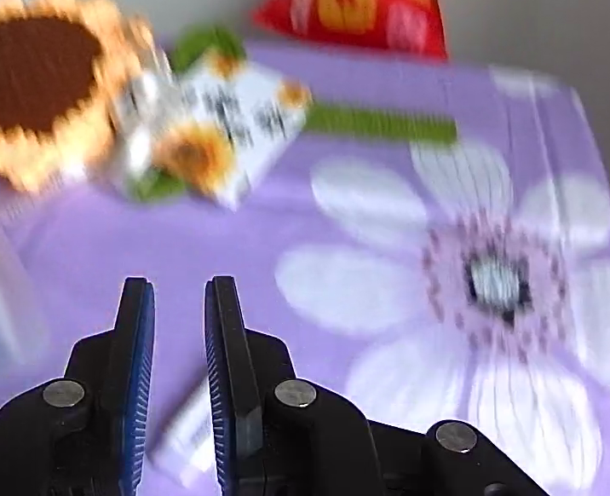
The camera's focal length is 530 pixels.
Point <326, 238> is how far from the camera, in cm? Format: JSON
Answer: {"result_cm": 32.5}
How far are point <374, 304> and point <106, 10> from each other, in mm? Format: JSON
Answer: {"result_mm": 313}
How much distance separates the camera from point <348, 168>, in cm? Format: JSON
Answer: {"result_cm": 35.6}
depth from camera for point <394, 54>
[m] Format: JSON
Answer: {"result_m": 0.455}
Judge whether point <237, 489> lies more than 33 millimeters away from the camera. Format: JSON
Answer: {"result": true}
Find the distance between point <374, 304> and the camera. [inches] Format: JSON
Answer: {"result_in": 11.8}
